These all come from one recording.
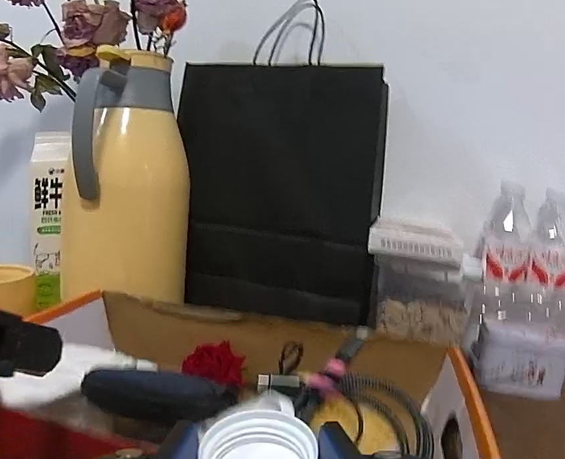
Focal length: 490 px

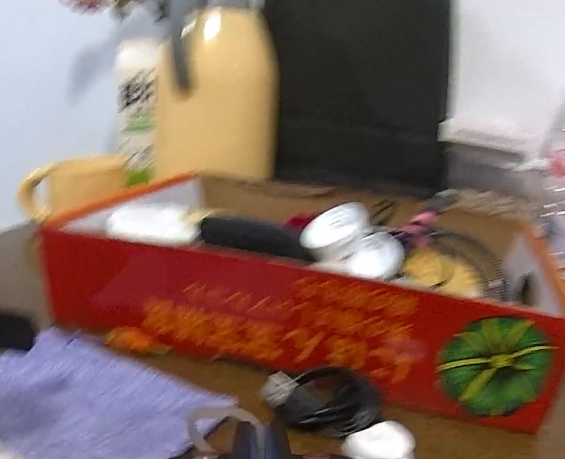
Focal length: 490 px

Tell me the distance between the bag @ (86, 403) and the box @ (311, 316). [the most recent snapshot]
12.4 cm
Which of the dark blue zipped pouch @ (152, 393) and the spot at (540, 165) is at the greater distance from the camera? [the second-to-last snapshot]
the spot at (540, 165)
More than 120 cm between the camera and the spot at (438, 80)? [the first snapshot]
no
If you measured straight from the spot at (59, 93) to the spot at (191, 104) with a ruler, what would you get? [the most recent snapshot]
56.5 cm
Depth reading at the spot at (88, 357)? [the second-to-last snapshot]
32.3 cm
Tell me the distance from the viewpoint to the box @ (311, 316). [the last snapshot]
25.0 cm
